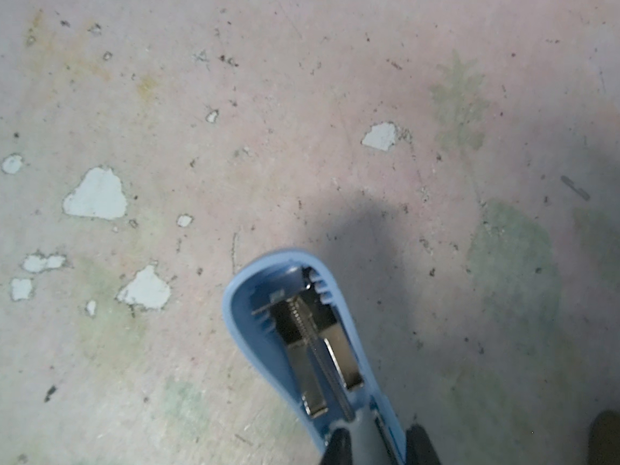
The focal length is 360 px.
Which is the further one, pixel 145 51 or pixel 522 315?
pixel 145 51

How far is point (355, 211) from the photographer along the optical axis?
0.418 feet

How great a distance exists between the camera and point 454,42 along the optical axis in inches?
5.04

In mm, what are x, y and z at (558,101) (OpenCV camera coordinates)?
(91, -45, 120)

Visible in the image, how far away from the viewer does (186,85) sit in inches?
5.57

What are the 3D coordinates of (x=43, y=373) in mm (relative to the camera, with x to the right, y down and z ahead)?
(-86, 44, 138)

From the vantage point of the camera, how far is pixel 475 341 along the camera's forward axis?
11.6 cm

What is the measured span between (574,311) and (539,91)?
7.5 centimetres

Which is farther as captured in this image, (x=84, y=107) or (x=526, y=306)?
(x=84, y=107)

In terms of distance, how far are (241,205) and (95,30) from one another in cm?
8.1

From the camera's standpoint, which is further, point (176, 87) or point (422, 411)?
point (176, 87)

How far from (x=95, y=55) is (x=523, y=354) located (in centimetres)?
18.1

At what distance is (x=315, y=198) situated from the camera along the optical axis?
130 mm

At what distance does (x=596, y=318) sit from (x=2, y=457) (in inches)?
8.00

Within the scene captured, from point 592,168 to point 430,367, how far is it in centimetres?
8.9

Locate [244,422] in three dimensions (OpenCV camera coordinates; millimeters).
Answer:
(-20, 59, 126)

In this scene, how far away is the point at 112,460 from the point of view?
0.432ft

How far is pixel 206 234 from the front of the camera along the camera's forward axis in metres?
0.14

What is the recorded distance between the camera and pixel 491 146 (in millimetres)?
122

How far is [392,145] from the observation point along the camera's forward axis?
0.13 meters

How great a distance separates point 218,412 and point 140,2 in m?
0.14
